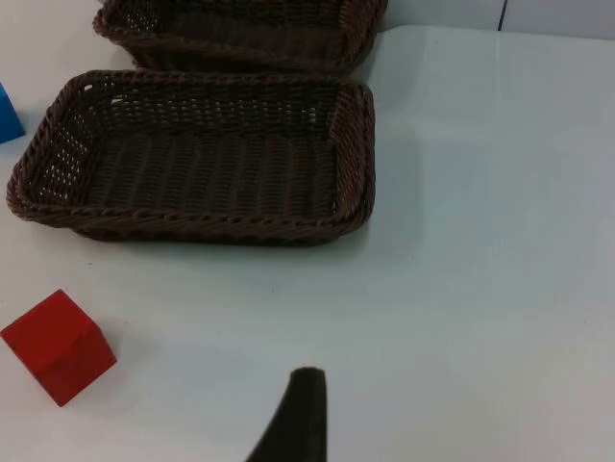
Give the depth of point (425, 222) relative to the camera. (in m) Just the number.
0.518
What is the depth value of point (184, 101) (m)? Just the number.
0.570
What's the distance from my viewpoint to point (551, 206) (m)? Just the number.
0.526
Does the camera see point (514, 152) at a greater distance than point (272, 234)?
Yep.
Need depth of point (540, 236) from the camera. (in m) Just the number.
0.505
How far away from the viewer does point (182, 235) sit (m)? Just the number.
0.491
